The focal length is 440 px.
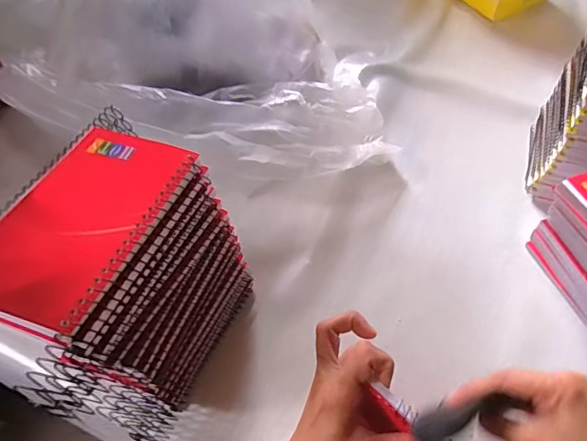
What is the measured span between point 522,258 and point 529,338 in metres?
0.090

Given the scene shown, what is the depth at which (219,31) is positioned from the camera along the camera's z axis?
0.504m

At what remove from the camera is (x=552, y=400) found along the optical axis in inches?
10.26

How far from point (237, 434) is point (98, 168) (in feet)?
0.772

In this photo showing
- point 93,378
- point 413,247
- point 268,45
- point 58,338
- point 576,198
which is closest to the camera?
point 58,338

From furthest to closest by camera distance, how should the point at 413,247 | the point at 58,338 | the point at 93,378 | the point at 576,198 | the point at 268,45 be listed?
the point at 268,45
the point at 413,247
the point at 576,198
the point at 93,378
the point at 58,338

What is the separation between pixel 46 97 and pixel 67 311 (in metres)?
0.307

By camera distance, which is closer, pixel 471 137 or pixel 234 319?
pixel 234 319

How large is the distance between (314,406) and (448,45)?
59.2 cm

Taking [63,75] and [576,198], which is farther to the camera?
[63,75]

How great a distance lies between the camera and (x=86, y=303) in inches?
9.50

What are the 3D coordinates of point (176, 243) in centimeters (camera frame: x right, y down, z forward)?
(-7.6, 1.5, 30.2)

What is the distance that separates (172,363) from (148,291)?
0.078m

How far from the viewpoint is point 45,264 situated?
25.1 cm

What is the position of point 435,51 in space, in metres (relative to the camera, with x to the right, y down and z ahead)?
(0.223, -0.262, 0.659)

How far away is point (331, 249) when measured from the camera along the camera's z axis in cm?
47.0

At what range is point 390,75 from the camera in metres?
0.616

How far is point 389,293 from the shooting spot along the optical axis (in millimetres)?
432

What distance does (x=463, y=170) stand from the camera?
526mm

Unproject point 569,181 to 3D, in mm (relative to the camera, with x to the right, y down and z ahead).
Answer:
(255, -35, 376)

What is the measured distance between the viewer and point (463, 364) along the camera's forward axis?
377mm

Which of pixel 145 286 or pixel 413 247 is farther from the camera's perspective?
pixel 413 247

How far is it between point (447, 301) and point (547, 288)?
10.5 cm
